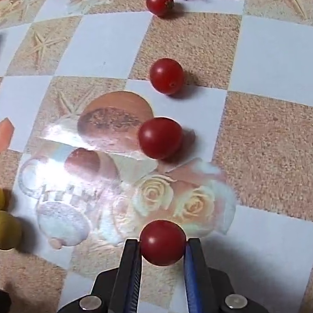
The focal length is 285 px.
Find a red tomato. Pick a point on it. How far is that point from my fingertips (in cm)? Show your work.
Where the fingertips would meet: pixel (163, 255), depth ≈ 12.9 cm
Red tomato: pixel (162, 243), depth ≈ 11.5 cm
Forward = object depth - fingertip depth = 11.5 - 12.9 = -1.4 cm
Right of the fingertips ≈ 0.0 cm
Down from the fingertips ≈ -0.9 cm
Total distance = √(forward² + right² + down²) = √((-1.4)² + 0.0² + (-0.9)²) = 1.7 cm
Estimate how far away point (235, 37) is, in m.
0.17
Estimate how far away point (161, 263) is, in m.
0.12
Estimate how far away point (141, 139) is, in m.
0.15
